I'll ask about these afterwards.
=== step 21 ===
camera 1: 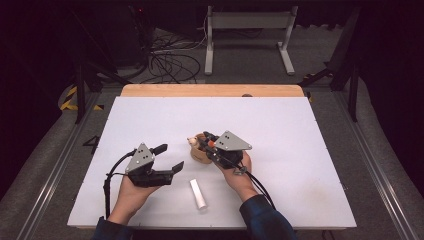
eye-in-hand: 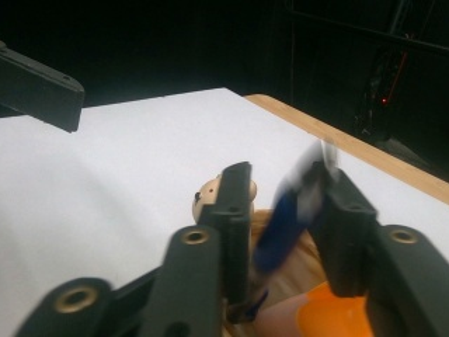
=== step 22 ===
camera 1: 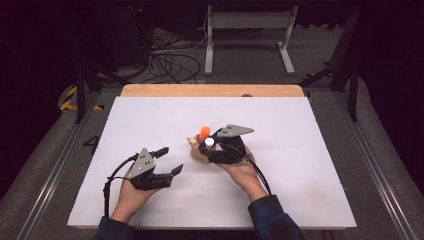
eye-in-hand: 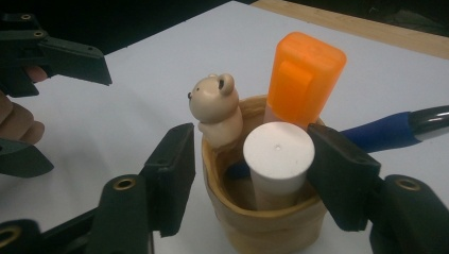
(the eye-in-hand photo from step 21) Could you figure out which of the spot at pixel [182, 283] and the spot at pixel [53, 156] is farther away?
the spot at pixel [53, 156]
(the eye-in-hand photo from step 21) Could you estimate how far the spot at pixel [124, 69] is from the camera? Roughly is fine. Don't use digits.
forty-one inches
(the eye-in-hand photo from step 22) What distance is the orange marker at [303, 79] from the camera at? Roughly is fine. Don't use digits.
four inches
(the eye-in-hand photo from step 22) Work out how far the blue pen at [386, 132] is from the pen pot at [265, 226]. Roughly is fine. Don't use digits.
two inches
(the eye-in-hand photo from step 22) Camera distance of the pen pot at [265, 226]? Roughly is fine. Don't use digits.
three inches
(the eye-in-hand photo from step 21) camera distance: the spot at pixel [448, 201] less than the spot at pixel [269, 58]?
yes
